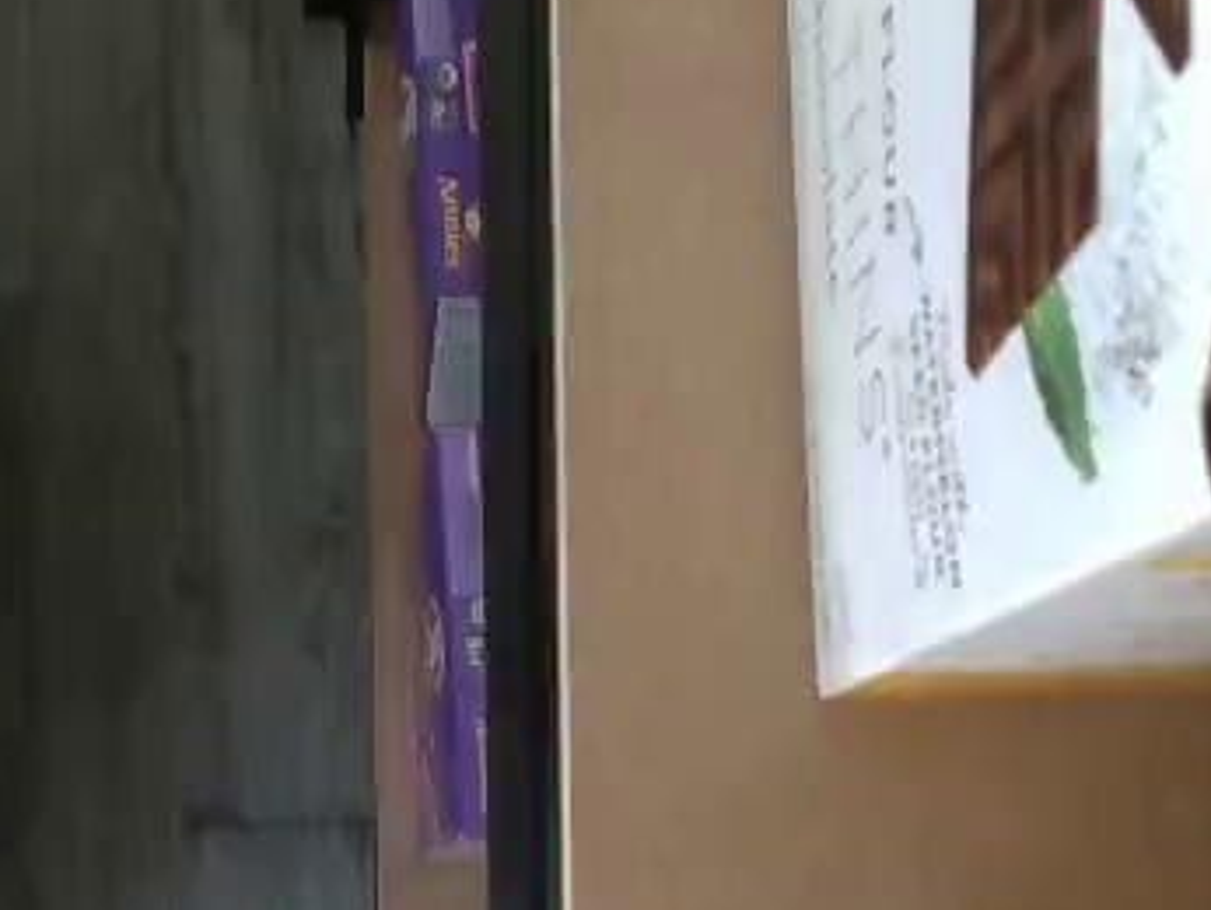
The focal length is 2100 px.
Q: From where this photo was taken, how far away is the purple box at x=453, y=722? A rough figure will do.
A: Around 701 millimeters
